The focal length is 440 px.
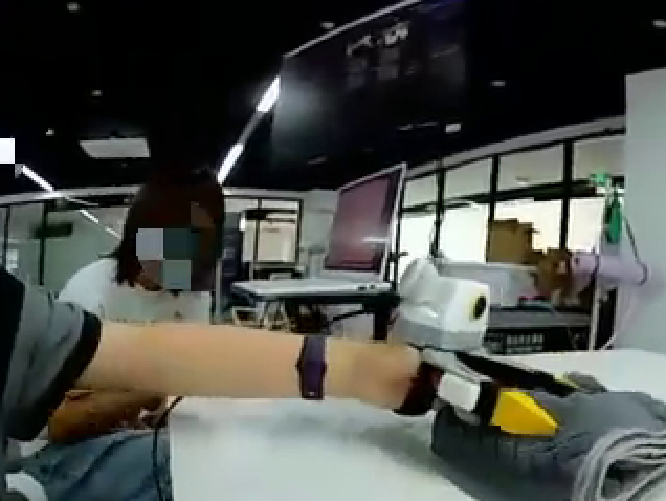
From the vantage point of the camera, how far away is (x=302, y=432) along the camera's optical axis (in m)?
0.411

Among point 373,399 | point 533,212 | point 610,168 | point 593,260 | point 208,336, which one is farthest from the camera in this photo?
point 533,212

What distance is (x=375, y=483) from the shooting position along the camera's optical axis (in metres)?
0.300

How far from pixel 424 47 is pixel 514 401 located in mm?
765

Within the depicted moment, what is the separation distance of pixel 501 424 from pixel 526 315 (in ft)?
7.363

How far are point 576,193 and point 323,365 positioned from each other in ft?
13.463

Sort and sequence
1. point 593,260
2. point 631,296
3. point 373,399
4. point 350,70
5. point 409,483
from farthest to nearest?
point 631,296 → point 593,260 → point 350,70 → point 373,399 → point 409,483

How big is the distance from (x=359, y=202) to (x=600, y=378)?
2.118 feet

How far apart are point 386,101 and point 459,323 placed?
0.647m

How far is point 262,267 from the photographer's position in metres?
6.296

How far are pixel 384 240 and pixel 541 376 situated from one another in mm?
520

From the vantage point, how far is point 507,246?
294.7cm

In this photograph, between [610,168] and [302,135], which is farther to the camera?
[610,168]

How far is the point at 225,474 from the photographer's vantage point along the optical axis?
1.030 feet

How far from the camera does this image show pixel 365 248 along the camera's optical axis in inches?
36.88

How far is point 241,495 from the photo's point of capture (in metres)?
0.281

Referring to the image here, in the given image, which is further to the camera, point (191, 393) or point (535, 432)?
point (191, 393)

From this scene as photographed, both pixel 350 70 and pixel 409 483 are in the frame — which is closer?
pixel 409 483

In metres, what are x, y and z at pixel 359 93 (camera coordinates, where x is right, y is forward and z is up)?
(0.037, 0.949, 0.352)

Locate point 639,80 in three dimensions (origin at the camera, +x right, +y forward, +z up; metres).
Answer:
(2.147, 2.638, 1.479)

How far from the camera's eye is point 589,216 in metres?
3.606

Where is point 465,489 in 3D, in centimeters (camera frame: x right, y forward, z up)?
(9.4, 28.3, -17.8)

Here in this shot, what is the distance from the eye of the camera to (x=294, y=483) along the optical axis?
11.88 inches
